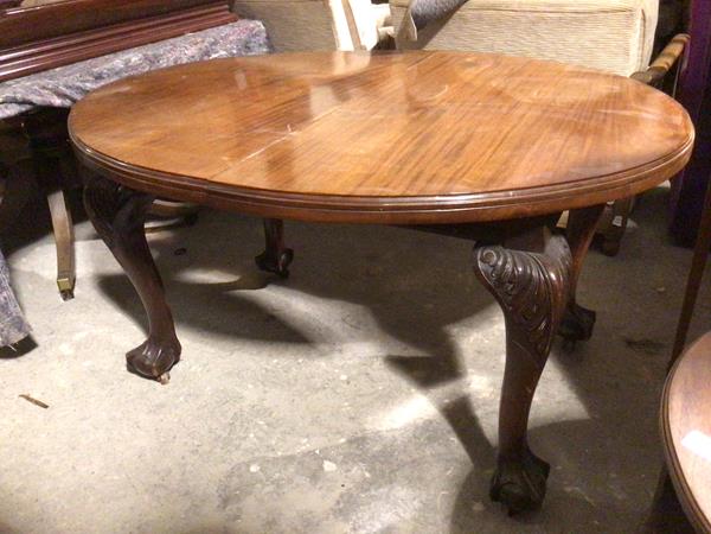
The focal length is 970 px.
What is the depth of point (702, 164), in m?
3.02
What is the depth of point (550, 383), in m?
2.53
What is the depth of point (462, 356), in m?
2.67
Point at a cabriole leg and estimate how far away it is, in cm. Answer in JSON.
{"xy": [526, 349], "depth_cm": 197.3}
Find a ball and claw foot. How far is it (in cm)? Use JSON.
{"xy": [520, 483], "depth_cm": 211.3}
